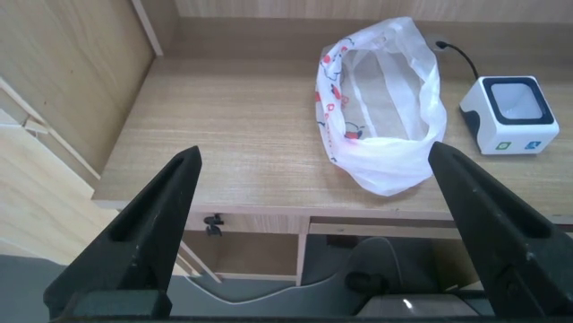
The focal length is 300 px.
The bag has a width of 8 inches.
